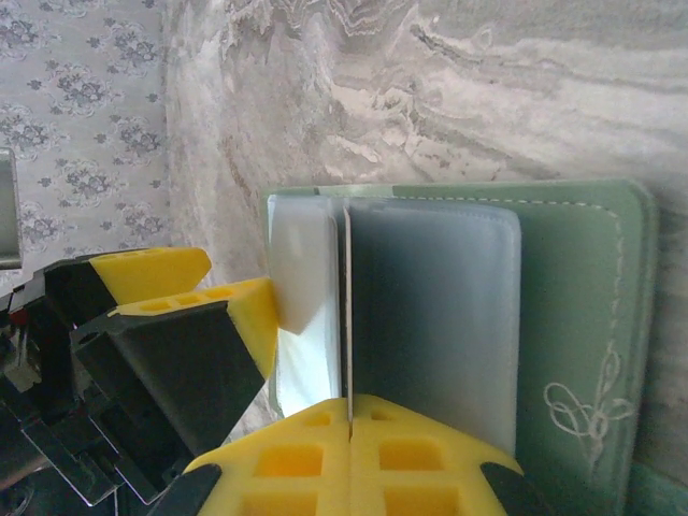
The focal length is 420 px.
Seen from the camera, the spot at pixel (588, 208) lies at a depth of 6.3cm.
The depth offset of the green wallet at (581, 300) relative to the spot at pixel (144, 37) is -48.0cm.
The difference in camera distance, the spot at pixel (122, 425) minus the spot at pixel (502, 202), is 5.9cm.
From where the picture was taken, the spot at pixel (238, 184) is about 25.0cm away.
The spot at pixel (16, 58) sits 48.9cm from the camera.
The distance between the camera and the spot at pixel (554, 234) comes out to 6.8cm.
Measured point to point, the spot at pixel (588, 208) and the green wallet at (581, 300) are 1.4cm apart.
